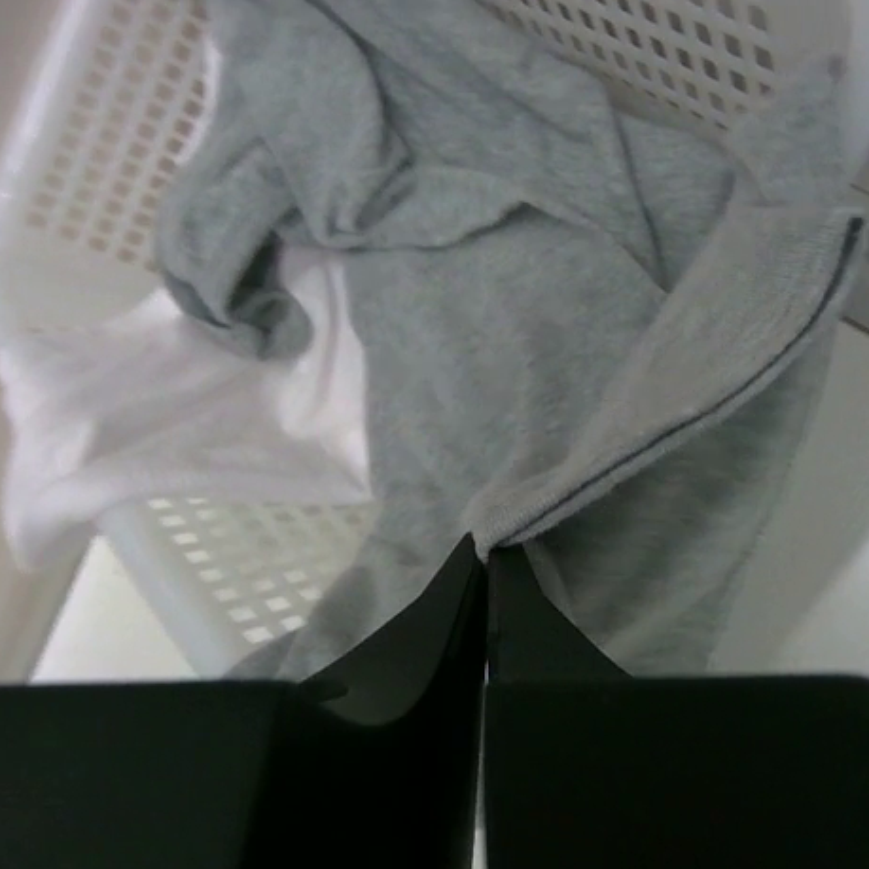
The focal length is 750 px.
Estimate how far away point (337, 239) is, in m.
0.315
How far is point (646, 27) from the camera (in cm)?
23.0
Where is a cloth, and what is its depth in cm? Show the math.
Pixel: (131, 407)
Opposite edges: (14, 436), (364, 367)
Size in pixels = sqrt((364 - 14)^2 + (436 - 367)^2) = 357 px
Physical size: about 14.2 cm
Depth = focal length * physical size / size in pixels = 750 * 14.2 / 357 = 29.8 cm
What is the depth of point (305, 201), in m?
0.321
